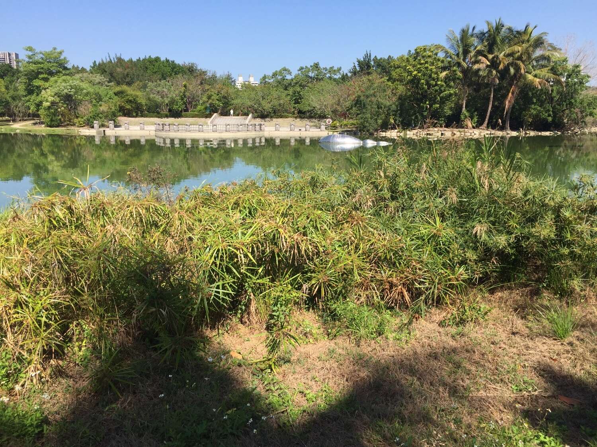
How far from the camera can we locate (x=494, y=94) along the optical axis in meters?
29.1

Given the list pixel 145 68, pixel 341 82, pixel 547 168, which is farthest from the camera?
pixel 145 68

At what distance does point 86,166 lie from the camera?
46.1 feet

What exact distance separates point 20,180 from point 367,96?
20904 millimetres

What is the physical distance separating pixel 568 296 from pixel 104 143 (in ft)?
75.5

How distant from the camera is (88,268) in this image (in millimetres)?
2307

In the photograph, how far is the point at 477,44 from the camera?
27531 mm

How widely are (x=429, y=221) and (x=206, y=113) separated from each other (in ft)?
117

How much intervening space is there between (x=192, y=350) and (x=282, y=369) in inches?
21.6

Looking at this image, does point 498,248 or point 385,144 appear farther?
point 385,144

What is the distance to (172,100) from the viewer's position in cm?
3584

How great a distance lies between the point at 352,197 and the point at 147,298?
2.13 m

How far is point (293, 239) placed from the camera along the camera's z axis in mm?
2703

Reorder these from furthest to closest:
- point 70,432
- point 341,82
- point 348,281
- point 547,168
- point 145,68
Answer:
1. point 145,68
2. point 341,82
3. point 547,168
4. point 348,281
5. point 70,432

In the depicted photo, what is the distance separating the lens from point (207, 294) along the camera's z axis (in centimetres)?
248

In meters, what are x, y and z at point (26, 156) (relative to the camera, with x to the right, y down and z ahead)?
(-10.57, -2.59, 16.38)

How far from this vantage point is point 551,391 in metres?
2.19

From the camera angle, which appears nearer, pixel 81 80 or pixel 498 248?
pixel 498 248

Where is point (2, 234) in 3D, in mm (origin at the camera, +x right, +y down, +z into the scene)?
(-1795, 66, 2557)

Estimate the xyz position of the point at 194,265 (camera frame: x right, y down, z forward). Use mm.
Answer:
(-619, 253, 2518)

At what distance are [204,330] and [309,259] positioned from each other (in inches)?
33.2

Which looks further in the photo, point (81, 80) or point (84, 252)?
point (81, 80)

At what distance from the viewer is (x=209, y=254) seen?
2.53 metres
